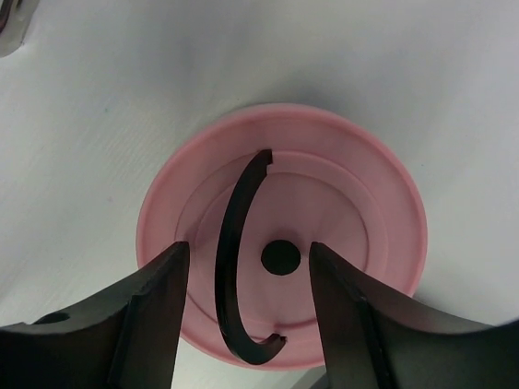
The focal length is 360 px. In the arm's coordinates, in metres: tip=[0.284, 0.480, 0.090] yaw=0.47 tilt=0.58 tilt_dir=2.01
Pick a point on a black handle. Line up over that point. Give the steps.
Black handle: at (230, 254)
Going straight down, the gripper lands at: (248, 248)
Gap right in the picture: about -0.006 m
Gap up in the picture: about 0.009 m
Picture right, in the arm's axes = (cos(yaw), sin(yaw)) = (cos(0.47), sin(0.47)) = (0.892, 0.453)
Picture up, in the arm's axes = (-sin(yaw), cos(yaw)) = (-0.453, 0.892)
Move = gap right * picture right + gap up * picture up = -0.006 * (0.892, 0.453) + 0.009 * (-0.453, 0.892) = (-0.009, 0.005) m
New position = tip + move = (0.284, 0.480) + (-0.009, 0.005) = (0.275, 0.485) m
Length of the move = sqrt((-0.009)^2 + 0.005^2) = 0.010 m
Lined up before the move (within 0.02 m)? 0.010 < 0.02, so yes
